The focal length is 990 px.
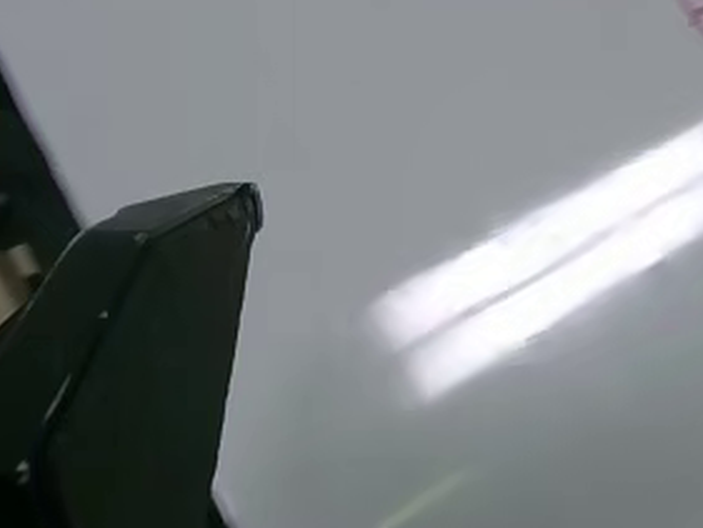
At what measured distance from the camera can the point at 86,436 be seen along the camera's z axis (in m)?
0.07

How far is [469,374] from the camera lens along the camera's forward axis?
0.19 metres

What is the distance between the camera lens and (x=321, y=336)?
7.46 inches

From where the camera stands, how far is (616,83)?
21.8 cm

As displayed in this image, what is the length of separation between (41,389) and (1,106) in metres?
0.14

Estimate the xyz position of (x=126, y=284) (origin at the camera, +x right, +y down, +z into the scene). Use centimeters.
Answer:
(-1.6, 0.1, 7.5)

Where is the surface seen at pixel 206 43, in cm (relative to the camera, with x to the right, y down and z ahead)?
(-2.9, -4.4, 19.9)

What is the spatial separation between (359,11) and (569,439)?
0.320 feet

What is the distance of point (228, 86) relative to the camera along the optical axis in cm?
19.8

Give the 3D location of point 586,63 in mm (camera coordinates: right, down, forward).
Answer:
(53, -45, 217)

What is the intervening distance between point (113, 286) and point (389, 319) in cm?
12.0

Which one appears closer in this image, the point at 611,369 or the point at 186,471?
the point at 186,471

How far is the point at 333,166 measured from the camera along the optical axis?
198 millimetres

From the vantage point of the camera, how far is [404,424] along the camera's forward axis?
0.617ft

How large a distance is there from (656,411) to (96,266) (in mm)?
146

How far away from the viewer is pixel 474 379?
0.19m

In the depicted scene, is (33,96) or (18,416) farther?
(33,96)

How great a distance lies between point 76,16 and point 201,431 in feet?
0.42

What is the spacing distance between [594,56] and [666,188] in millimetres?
35

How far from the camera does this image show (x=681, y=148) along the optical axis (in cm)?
21.6

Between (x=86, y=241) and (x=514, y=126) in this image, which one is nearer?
(x=86, y=241)
